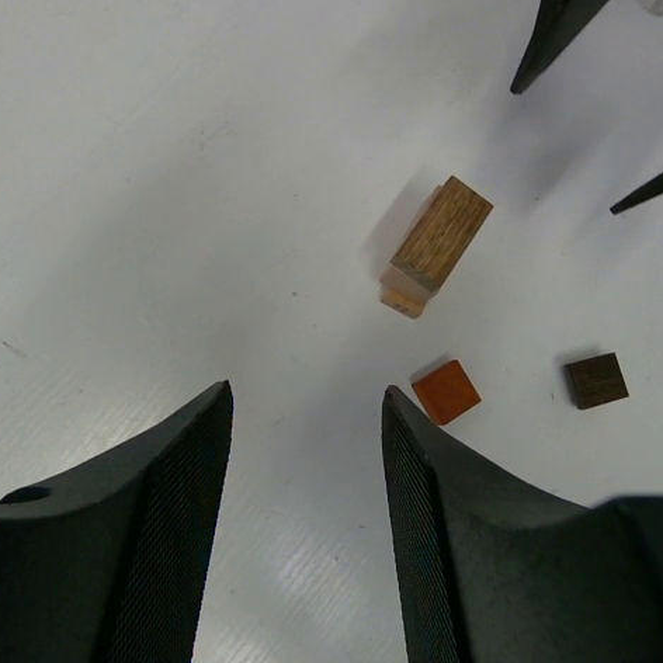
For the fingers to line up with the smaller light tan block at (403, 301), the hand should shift 5 cm right.
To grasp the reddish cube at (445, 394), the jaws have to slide right.
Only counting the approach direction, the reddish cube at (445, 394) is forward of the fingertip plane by 10 cm.
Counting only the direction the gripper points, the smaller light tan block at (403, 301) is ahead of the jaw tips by 14 cm.
